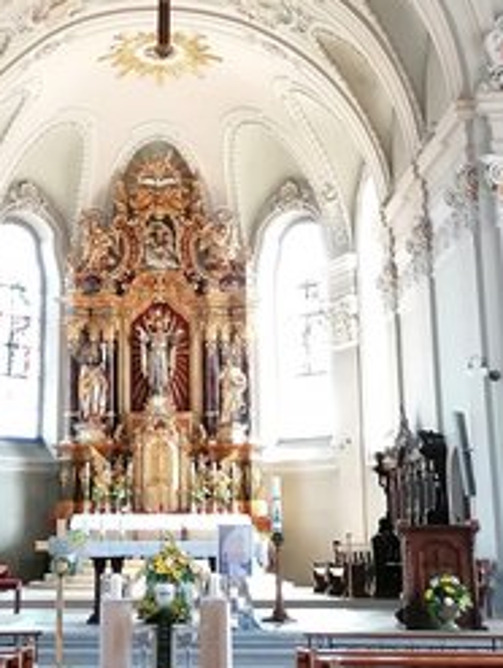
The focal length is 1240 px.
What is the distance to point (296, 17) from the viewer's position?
67.5 feet

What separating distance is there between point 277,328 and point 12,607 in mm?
9786

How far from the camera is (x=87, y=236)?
26.7 m

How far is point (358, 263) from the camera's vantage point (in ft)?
80.6

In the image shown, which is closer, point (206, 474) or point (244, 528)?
point (244, 528)

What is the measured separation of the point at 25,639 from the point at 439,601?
4.28 m

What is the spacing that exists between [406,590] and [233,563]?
261 cm

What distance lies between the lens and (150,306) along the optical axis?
86.8ft

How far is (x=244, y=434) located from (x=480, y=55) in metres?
11.7

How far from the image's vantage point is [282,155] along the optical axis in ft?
89.2

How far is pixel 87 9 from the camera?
69.5ft

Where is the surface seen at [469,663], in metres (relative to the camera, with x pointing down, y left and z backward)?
(1.82, -1.20, -7.19)

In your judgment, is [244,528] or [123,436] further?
[123,436]

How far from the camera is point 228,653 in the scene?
10684mm

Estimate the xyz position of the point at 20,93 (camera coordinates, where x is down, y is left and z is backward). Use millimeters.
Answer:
(-4682, 4500, -23543)

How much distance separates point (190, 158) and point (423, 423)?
422 inches

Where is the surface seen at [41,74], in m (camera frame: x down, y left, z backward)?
(-5.08, 4.10, -23.66)

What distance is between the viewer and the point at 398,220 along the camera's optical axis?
20597 millimetres

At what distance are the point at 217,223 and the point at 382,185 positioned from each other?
259 inches

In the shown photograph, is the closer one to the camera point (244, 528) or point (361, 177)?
point (244, 528)

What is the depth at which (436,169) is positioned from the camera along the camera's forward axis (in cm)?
1773
